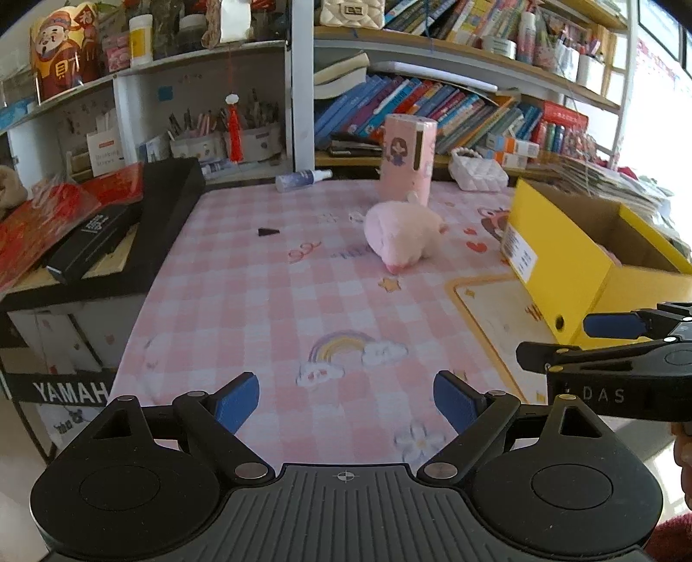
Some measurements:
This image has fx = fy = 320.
farther object (the tall pink cylinder @ (407, 158) | the white quilted pouch @ (478, 173)) ... The white quilted pouch
the black keyboard case @ (169, 203) depth from viewpoint ... 45.8 cm
the spray bottle @ (303, 178) depth estimate ... 58.3 cm
estimated 3D distance, the pink checked tablecloth @ (268, 303) to the tall pink cylinder @ (407, 158) ... 29.6 cm
d_depth(the open yellow box @ (562, 268), the surface at (495, 451)) ... 22.4 cm
the pink plush pig @ (402, 236) camera depth ... 36.5 cm
the surface at (326, 166) vs the surface at (491, 279) farther ... The surface at (326, 166)
camera depth of the pink checked tablecloth @ (268, 303) ... 33.8 cm
